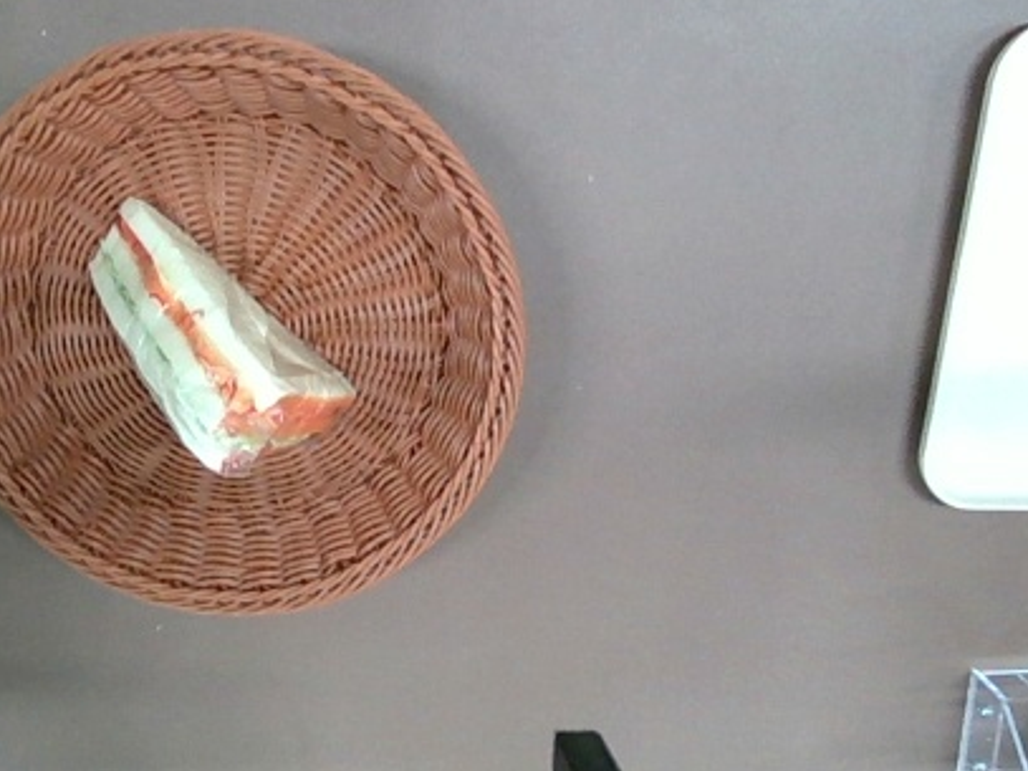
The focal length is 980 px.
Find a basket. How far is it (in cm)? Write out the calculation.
Location: (402, 200)
Edge pixels: (226, 31), (226, 613)
Apparent size = 613 - 31 = 582 px
True size ~ 29.5 cm
Distance from the camera = focal length * true size / apparent size = 980 * 29.5 / 582 = 49.7 cm
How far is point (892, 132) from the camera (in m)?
0.510
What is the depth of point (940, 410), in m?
0.548
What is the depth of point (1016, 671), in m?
0.599
